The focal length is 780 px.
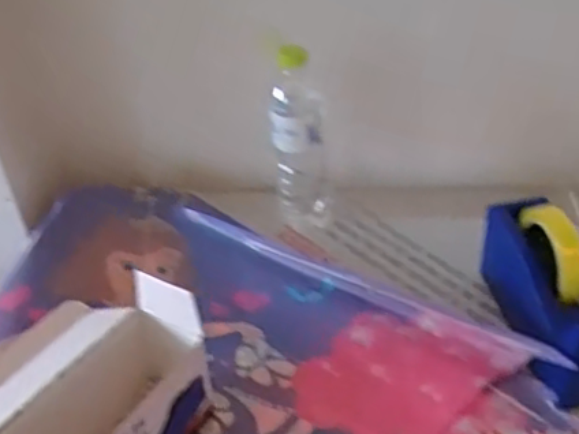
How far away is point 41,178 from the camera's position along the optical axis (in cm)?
97.7

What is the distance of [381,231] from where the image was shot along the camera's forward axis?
0.90 metres

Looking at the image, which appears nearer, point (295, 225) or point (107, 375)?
point (107, 375)

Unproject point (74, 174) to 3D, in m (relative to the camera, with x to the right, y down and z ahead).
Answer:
(-0.274, -0.055, 0.993)

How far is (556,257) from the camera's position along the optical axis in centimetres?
72.2

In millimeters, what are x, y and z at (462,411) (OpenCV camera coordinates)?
(157, 177, 707)

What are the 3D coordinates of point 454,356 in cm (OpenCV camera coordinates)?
(15.9, 13.5, 75.0)

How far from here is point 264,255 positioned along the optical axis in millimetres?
871

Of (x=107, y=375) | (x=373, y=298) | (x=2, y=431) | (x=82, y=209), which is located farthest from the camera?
(x=82, y=209)

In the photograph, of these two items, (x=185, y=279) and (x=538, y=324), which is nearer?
(x=538, y=324)

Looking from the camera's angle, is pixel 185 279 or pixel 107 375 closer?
pixel 107 375

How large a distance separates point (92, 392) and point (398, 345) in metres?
0.30

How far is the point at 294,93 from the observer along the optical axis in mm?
872

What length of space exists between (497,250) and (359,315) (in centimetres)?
15.8

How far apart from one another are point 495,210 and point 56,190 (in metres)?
0.54

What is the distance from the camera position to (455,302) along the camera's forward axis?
84.0 cm

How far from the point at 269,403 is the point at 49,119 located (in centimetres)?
46.4

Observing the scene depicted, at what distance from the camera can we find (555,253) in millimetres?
726

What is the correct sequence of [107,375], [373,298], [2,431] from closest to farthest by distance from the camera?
[2,431] → [107,375] → [373,298]

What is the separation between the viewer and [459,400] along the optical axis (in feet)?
2.34

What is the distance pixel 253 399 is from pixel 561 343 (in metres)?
0.29

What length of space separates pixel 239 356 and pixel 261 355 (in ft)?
0.07

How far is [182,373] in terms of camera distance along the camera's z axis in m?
0.67
